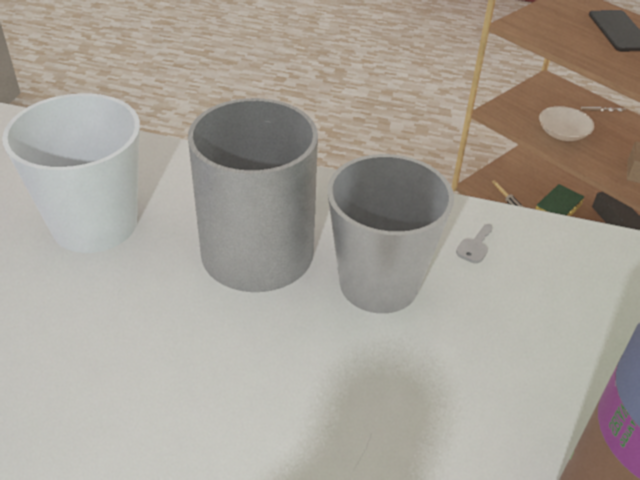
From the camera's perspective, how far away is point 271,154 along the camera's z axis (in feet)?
1.643

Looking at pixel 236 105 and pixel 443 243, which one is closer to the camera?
pixel 236 105

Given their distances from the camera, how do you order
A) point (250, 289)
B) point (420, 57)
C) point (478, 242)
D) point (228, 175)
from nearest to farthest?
1. point (228, 175)
2. point (250, 289)
3. point (478, 242)
4. point (420, 57)

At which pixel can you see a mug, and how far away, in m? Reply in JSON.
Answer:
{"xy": [255, 205], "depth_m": 0.435}

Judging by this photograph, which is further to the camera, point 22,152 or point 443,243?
point 443,243

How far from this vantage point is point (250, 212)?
0.438m

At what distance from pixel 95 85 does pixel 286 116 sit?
1.660 m

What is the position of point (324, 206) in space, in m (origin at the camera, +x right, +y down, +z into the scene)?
(0.003, -0.025, 0.551)

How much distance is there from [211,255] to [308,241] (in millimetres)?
64

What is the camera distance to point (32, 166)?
1.457 ft

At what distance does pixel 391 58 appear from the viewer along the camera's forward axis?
2.147m

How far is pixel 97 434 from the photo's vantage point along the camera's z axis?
40.6 centimetres

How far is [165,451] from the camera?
15.73 inches

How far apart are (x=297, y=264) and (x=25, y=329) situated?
0.174 meters

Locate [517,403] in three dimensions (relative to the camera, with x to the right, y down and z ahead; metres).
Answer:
(0.115, 0.095, 0.429)

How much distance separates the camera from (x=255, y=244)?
1.497ft

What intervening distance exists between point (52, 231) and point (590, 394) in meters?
0.361

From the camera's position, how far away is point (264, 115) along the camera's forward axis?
48.0cm
